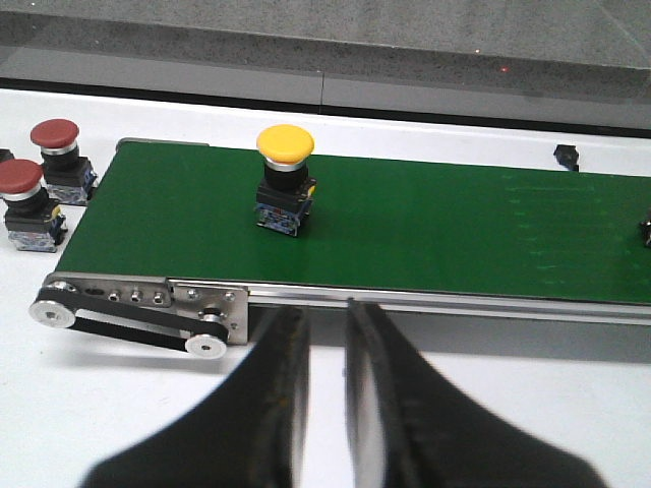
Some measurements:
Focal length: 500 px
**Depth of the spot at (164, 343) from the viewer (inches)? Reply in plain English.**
Approximately 13.5 in.

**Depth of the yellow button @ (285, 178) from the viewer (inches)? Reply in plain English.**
Approximately 13.4 in.

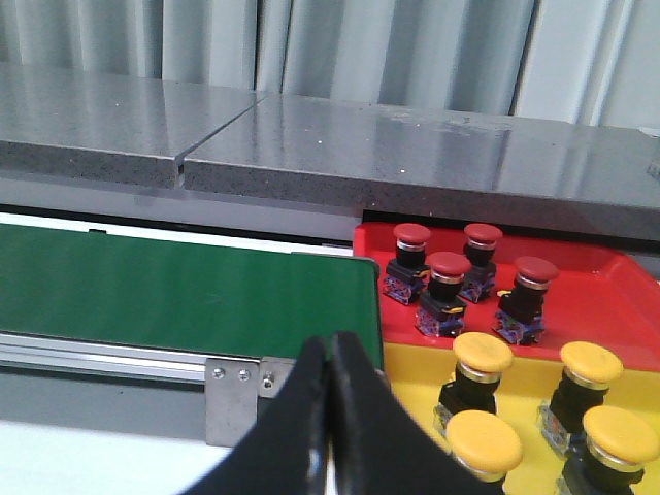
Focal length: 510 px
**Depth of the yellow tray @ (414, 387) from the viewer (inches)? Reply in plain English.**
Approximately 15.9 in.

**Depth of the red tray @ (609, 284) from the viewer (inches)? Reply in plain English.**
Approximately 23.3 in.

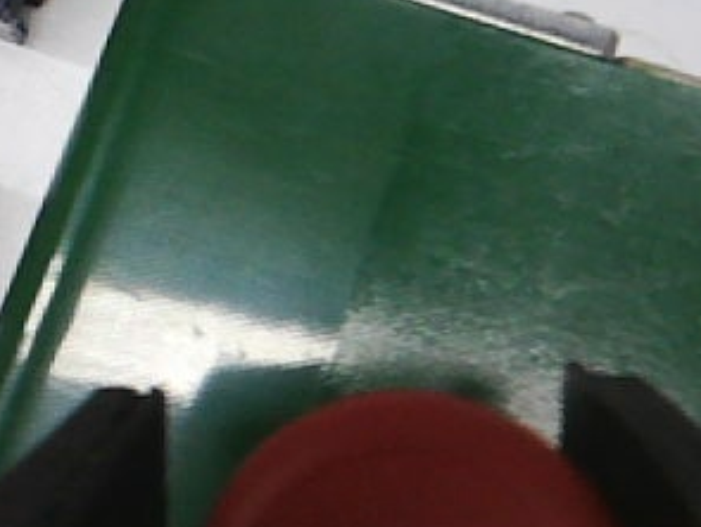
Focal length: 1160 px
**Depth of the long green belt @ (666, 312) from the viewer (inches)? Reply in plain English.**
Approximately 6.9 in.

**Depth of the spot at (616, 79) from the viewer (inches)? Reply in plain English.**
Approximately 7.1 in.

